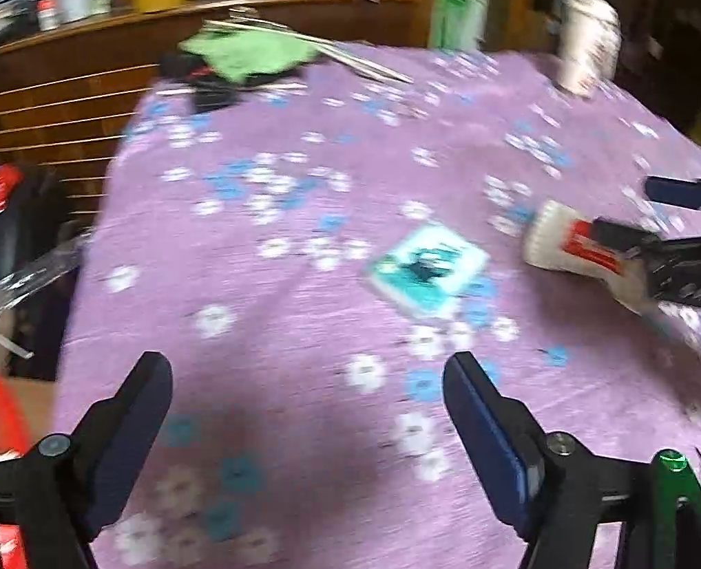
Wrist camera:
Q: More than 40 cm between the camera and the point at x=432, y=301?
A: No
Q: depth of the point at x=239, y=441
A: It's roughly 21.1 cm from the lens.
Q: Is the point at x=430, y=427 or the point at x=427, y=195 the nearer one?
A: The point at x=430, y=427, by the look of it.
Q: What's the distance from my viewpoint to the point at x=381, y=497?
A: Somewhere near 19.9 cm.
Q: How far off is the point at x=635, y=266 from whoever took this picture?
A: The point at x=635, y=266 sits about 27.0 cm away.
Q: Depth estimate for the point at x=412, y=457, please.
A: 21.5 cm from the camera.
